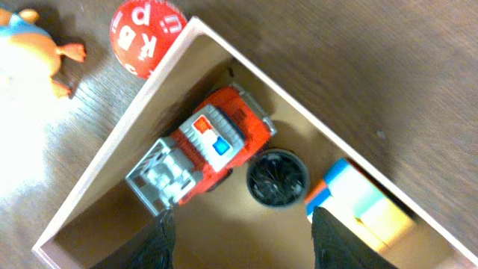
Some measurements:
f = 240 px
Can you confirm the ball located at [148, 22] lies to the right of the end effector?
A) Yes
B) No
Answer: B)
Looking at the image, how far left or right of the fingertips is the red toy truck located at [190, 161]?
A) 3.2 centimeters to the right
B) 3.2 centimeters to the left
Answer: B)
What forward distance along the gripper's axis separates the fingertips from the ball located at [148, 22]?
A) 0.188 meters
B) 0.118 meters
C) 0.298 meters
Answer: B)
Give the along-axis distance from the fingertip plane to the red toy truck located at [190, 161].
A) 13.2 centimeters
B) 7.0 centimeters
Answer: B)
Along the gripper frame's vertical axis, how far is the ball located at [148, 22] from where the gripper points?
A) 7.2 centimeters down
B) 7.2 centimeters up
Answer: B)
